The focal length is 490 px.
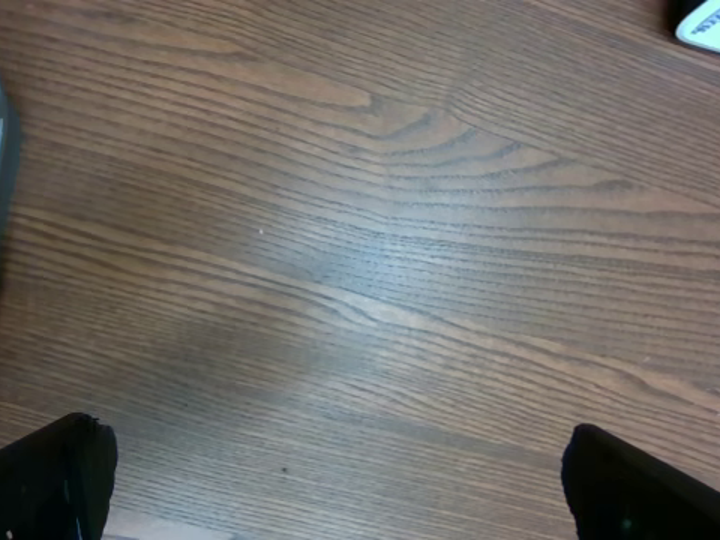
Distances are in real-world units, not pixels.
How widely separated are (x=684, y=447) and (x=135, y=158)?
413mm

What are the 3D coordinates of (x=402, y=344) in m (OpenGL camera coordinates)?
(0.027, -0.047, -0.311)

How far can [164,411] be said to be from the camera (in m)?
0.29

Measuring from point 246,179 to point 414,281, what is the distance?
0.398 ft

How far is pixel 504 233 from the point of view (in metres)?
0.32

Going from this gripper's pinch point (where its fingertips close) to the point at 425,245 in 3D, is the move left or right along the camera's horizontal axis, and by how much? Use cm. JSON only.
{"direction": "right", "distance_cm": 4.7}

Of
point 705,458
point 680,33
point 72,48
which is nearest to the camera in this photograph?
point 72,48

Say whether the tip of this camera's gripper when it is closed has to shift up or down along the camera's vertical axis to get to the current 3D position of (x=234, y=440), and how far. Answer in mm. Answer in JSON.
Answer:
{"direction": "down", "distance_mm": 70}

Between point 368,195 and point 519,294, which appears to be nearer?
point 368,195

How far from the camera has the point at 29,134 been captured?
0.27 meters

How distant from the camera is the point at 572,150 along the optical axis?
33.0 cm

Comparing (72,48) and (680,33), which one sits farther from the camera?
(680,33)

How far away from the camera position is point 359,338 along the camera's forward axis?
306 millimetres

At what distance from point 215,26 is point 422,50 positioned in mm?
128

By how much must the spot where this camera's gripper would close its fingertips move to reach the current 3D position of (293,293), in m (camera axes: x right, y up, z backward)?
(-0.035, 0.020, -0.203)

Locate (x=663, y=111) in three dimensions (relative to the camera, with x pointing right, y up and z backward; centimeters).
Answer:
(20.7, 10.8, -34.2)

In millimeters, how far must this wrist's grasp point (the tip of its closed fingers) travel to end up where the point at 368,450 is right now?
229

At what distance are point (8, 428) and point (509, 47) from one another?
1.266 feet

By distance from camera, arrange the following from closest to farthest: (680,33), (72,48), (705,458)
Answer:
(72,48) < (680,33) < (705,458)

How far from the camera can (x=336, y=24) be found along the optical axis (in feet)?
0.98

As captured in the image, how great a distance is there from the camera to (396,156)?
1.009 ft

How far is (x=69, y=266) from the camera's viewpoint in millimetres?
274

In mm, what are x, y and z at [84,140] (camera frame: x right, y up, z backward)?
(-159, 75, -273)

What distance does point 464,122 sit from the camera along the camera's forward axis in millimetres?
315

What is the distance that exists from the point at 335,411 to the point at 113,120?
8.63 inches

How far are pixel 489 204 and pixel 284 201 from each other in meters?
0.13

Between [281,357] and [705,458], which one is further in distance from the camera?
[705,458]
